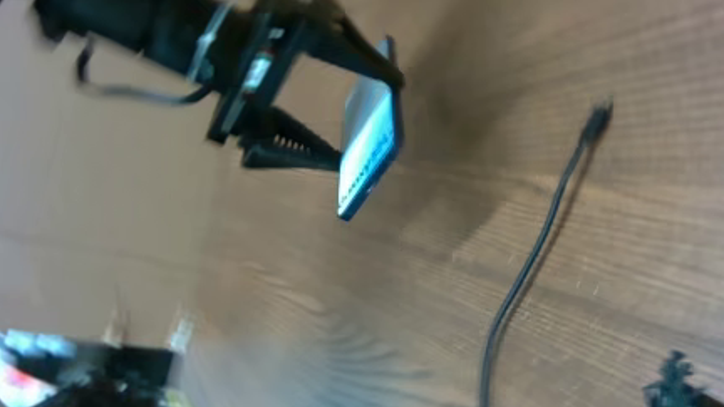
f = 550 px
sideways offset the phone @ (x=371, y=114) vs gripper left 0.7 in
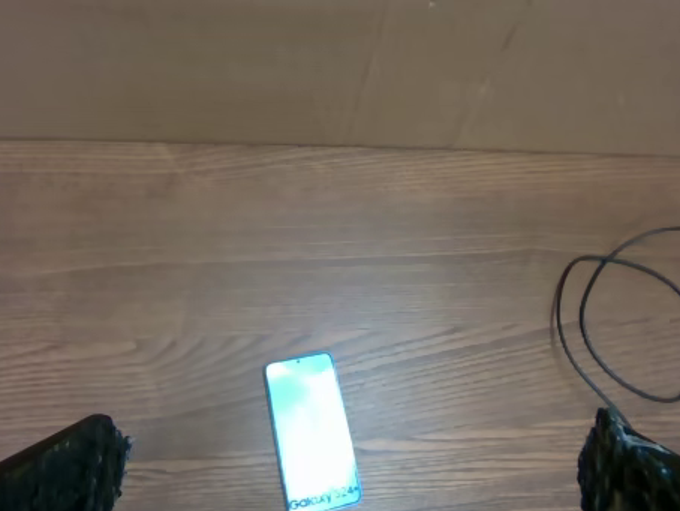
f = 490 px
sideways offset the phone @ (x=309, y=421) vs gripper left 2.1 in
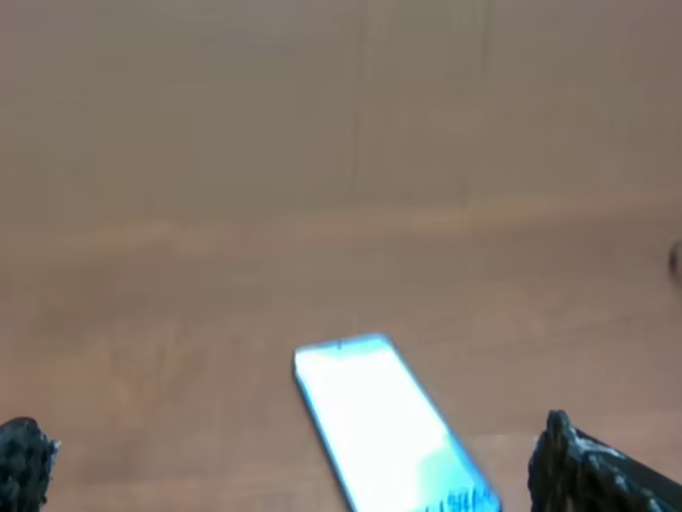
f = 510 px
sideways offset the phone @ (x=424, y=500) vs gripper right 2.7 in
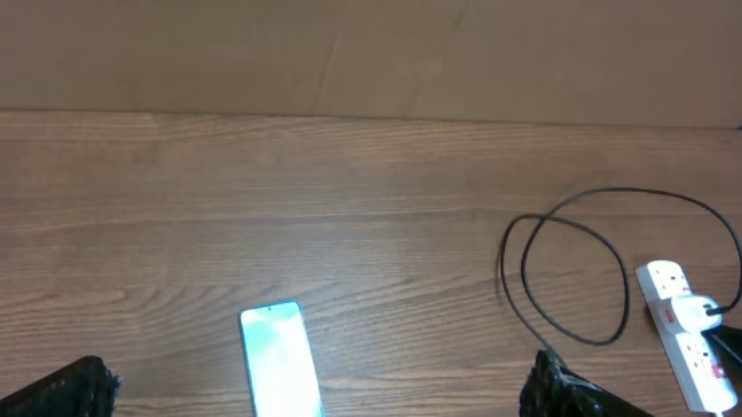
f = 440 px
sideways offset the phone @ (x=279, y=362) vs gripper left 2.1 in
